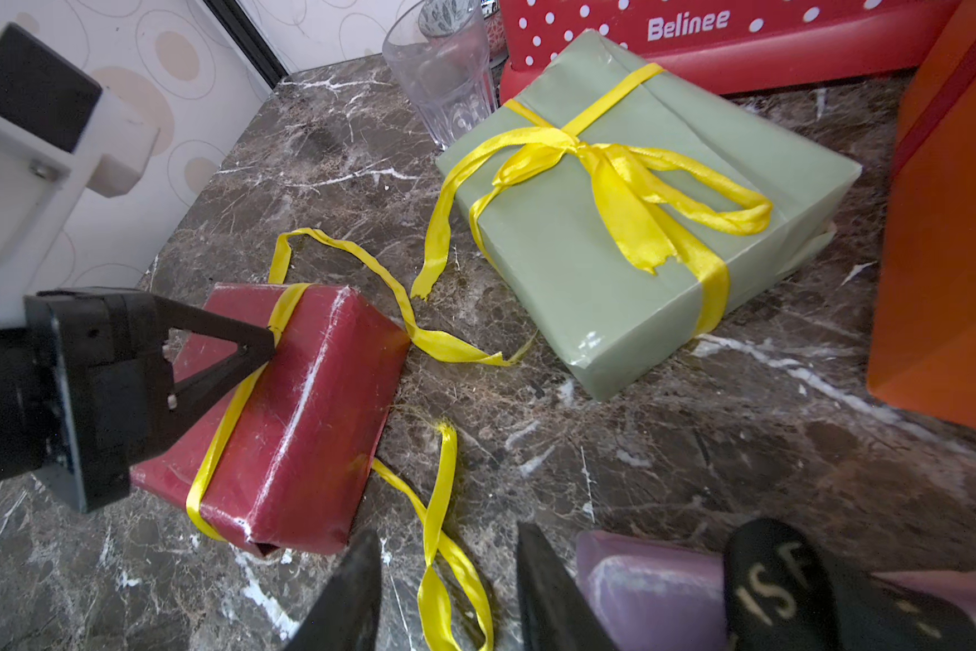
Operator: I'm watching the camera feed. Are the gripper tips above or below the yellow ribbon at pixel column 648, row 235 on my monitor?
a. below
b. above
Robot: a
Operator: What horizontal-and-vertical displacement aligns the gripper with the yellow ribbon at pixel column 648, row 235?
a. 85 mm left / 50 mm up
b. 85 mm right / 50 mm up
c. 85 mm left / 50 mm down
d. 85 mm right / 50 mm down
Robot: b
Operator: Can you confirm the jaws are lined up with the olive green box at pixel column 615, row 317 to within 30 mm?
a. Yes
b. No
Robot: b
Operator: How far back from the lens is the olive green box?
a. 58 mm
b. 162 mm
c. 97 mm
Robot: b
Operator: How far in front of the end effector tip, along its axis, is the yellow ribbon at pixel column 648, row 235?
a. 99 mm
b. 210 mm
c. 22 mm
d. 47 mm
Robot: a
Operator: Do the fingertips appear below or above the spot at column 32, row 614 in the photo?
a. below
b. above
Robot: b
